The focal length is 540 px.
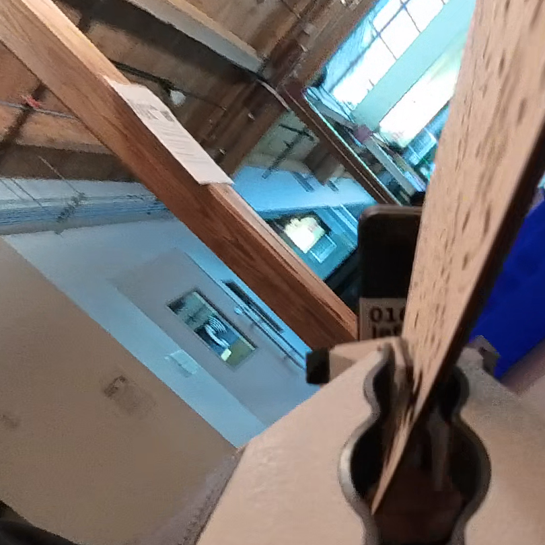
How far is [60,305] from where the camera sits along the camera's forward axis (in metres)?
4.583

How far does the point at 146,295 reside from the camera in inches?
205.05

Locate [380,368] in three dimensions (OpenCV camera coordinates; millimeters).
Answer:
(24, 21, 117)

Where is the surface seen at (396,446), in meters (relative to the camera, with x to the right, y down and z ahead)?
(0.033, 0.046, 0.137)

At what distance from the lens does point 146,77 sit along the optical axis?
544.1 centimetres

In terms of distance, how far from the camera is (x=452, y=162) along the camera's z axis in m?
0.130

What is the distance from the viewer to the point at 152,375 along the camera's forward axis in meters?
4.450

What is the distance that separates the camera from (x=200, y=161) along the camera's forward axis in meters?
2.239

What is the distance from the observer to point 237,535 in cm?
7.6

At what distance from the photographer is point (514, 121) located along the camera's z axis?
7.2 cm

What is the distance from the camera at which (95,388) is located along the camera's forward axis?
4.536 meters
